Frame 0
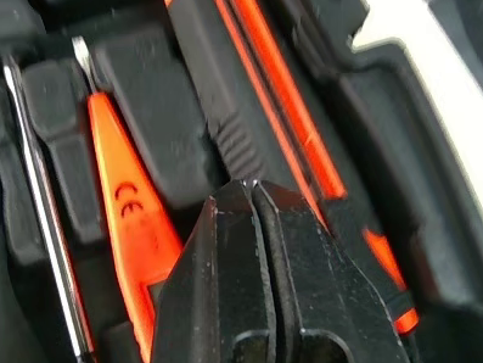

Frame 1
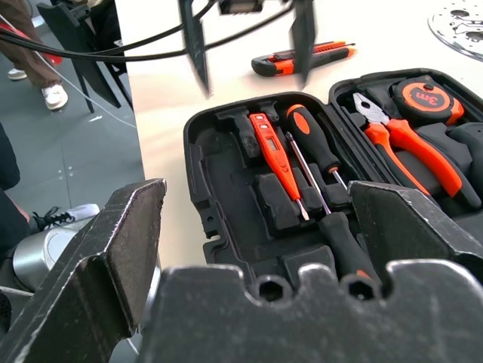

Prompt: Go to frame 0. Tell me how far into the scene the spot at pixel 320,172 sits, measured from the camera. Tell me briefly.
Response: The spot at pixel 320,172 sits about 0.12 meters away.

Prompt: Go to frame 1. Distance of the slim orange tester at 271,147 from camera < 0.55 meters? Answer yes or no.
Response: Yes

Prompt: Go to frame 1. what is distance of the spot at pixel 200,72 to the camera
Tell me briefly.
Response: About 0.24 meters from the camera.

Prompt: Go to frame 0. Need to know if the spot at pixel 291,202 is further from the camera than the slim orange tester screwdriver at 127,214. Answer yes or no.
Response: No

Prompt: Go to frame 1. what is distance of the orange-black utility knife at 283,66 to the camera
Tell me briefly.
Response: It's 0.36 meters away.

